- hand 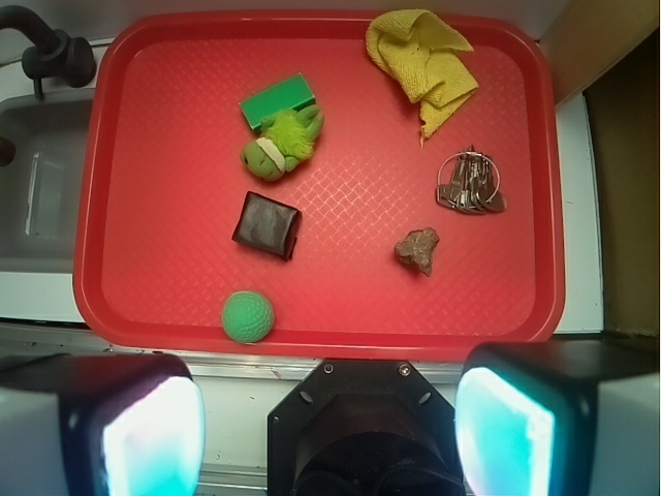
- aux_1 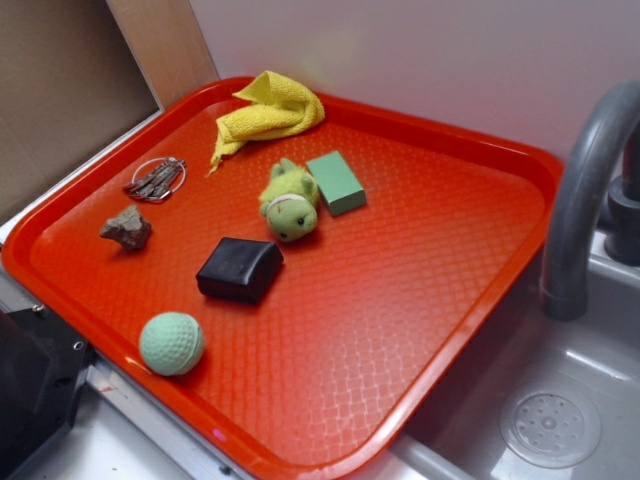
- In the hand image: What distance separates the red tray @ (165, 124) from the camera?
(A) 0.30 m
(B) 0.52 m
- (A)
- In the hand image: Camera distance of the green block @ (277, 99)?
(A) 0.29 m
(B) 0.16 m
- (A)
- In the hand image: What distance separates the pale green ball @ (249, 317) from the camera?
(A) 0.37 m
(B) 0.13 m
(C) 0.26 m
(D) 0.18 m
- (C)
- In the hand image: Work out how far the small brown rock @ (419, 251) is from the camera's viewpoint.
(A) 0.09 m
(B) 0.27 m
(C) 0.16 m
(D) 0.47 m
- (B)
